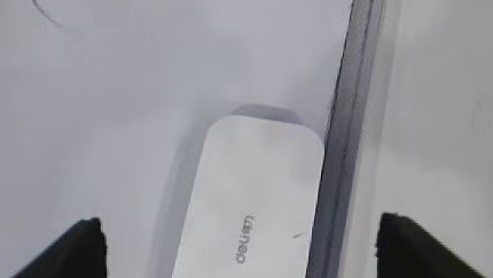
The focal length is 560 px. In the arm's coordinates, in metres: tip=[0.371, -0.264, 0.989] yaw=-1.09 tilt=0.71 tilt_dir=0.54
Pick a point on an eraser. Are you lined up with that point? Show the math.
Eraser: at (241, 265)
Where the gripper would land, going straight down: (247, 277)
Error right in the image ≈ -0.003 m
Error up in the image ≈ 0.005 m
Image right, in the arm's axes = (cos(yaw), sin(yaw)) = (cos(-1.09), sin(-1.09)) = (0.462, -0.887)
Image up, in the arm's axes = (-sin(yaw), cos(yaw)) = (0.887, 0.462)
Move = error right * image right + error up * image up = -0.003 * (0.462, -0.887) + 0.005 * (0.887, 0.462) = (0.003, 0.005) m
Goal = tip + move = (0.371, -0.264) + (0.003, 0.005) = (0.374, -0.259) m
Length of the move = sqrt(0.003^2 + 0.005^2) = 0.006 m
Lined up (within 0.02 m)? 0.006 < 0.02, so yes
